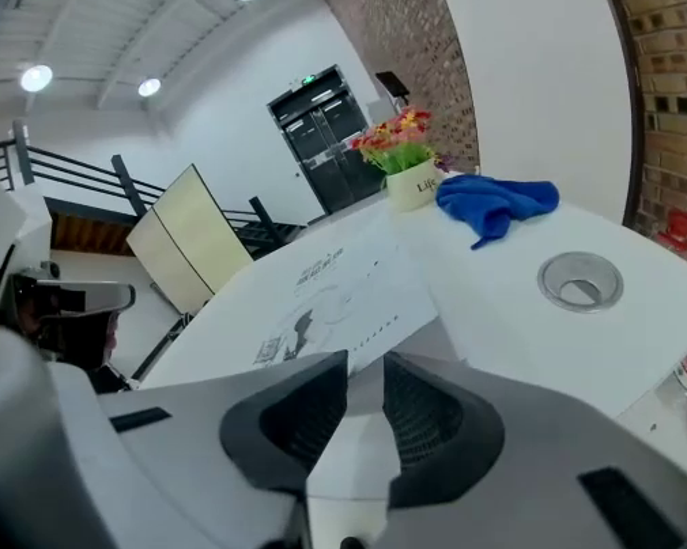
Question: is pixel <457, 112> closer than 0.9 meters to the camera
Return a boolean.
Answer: False

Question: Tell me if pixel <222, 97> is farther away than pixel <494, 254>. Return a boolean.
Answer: True

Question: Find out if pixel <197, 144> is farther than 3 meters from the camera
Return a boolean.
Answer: True

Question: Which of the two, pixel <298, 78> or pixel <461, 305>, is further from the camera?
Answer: Measured from the camera, the farther of pixel <298, 78> and pixel <461, 305> is pixel <298, 78>.

